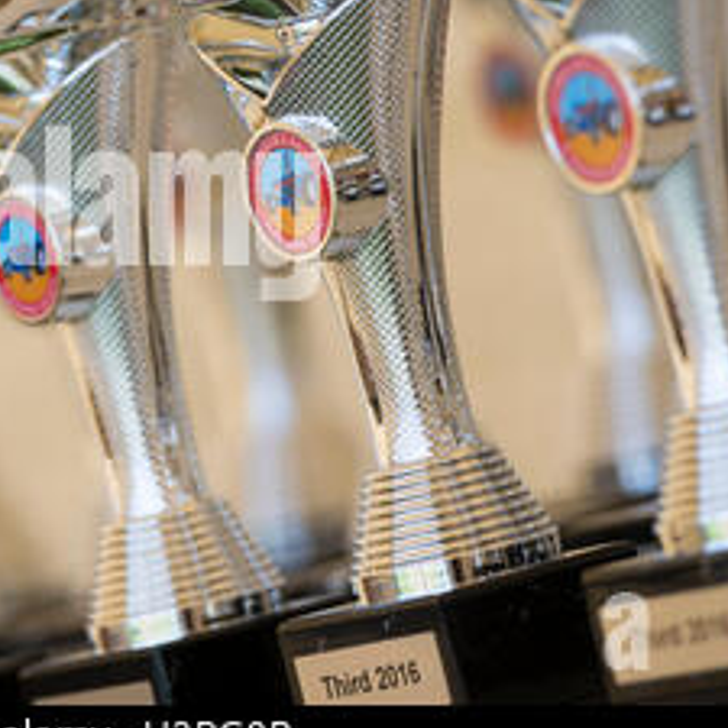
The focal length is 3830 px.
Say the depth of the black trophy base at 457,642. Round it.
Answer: 26 inches.
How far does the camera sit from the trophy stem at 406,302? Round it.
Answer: 27 inches.
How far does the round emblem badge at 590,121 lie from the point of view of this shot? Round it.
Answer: 27 inches.
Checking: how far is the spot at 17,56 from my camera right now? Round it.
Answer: 29 inches.
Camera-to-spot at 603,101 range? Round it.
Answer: 27 inches.
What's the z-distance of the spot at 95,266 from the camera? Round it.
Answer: 29 inches.
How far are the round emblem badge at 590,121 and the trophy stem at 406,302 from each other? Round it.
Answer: 2 inches.
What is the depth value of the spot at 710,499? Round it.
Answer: 26 inches.
